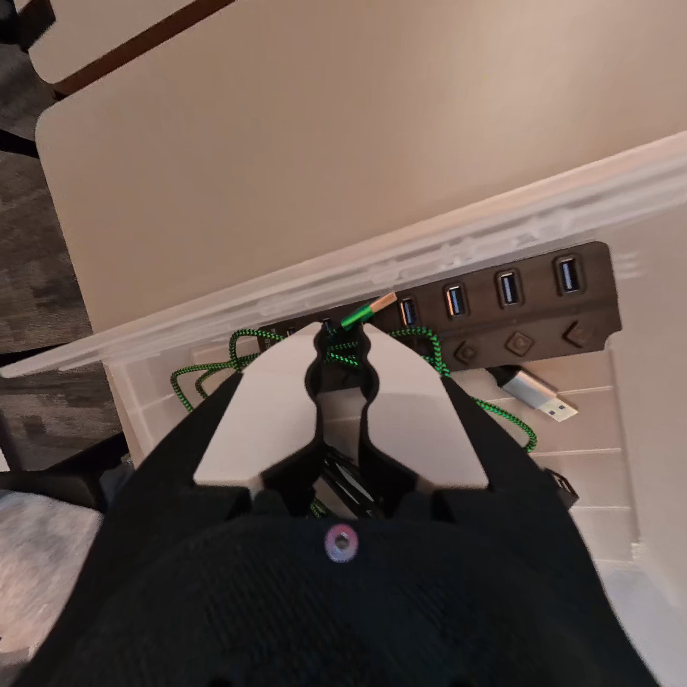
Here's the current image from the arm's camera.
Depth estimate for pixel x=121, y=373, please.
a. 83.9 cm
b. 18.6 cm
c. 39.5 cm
b
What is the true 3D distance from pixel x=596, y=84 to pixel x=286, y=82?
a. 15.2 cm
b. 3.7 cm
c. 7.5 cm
a
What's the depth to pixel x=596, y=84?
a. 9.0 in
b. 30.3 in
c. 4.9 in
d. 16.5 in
c
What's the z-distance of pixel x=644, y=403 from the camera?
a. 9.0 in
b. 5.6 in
b
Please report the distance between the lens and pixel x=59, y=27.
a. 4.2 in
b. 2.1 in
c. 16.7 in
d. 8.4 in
d
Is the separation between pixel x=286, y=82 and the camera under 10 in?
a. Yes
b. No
a
